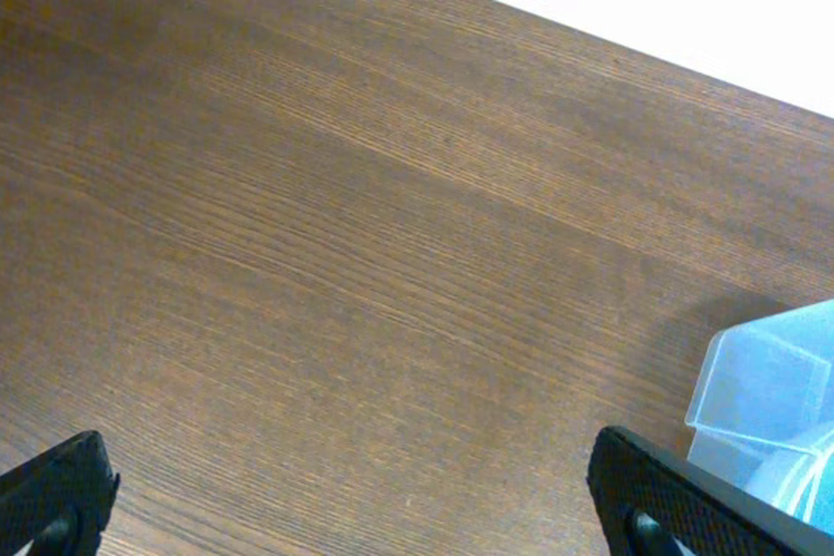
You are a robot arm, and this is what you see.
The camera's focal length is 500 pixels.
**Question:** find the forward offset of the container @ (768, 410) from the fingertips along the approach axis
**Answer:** About 169 millimetres.

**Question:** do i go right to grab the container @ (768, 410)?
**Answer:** Yep.

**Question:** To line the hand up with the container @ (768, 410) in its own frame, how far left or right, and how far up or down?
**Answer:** Right by 253 millimetres / down by 135 millimetres.

